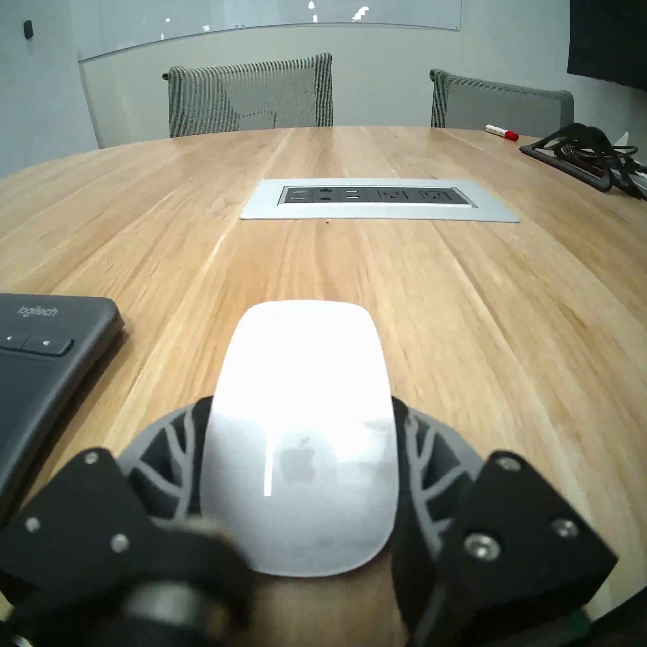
Operator: Quick check: width of the mouse?
(A) 41mm (B) 86mm (C) 126mm (D) 60mm
Robot: (D)
Operator: Range to the mouse?
(A) 42mm (B) 89mm (C) 189mm
Robot: (B)
